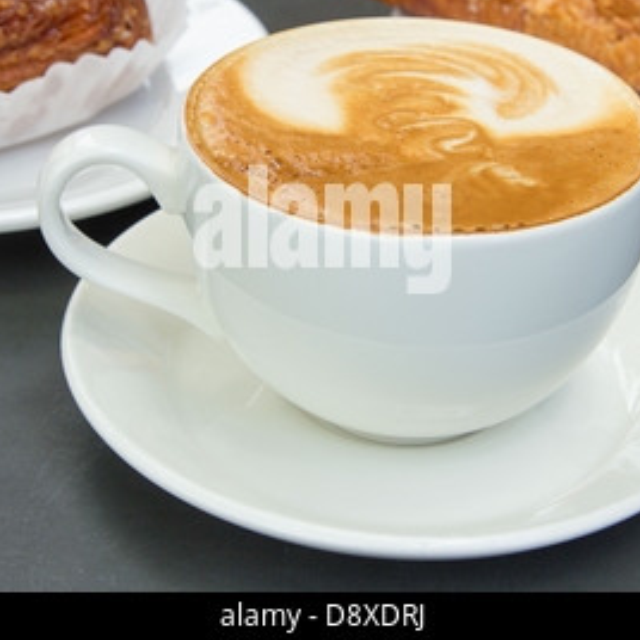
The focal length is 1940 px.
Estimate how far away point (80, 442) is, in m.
0.463
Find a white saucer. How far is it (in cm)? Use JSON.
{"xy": [407, 485], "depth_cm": 43.2}
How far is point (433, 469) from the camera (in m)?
0.437
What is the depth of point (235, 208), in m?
0.414
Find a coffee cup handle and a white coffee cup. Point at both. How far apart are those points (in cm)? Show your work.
Coffee cup handle: at (101, 256), depth ≈ 46.1 cm
White coffee cup: at (373, 304), depth ≈ 40.5 cm
Offset in the image plane ≈ 6.4 cm
Depth offset = 46.1 − 40.5 = 5.6 cm
Total distance = √(offset in the image plane² + depth offset²) = √(6.4² + 5.6²) = 8.5 cm
